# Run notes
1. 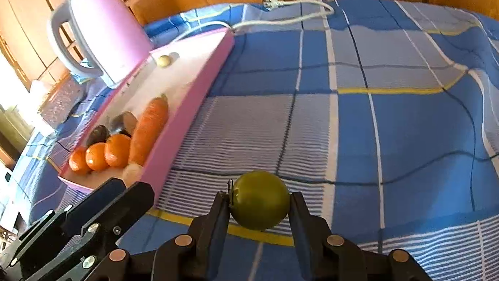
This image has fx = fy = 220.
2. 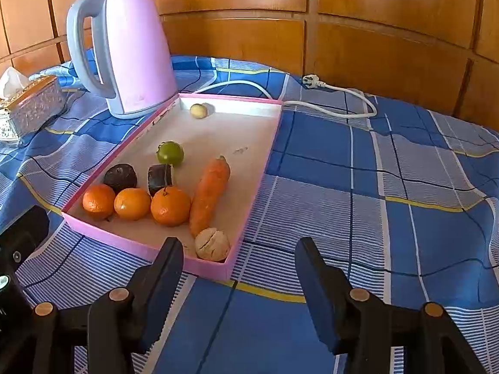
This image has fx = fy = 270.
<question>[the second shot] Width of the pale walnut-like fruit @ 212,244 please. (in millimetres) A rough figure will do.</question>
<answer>For the pale walnut-like fruit @ 212,244, the width is 29 mm.</answer>
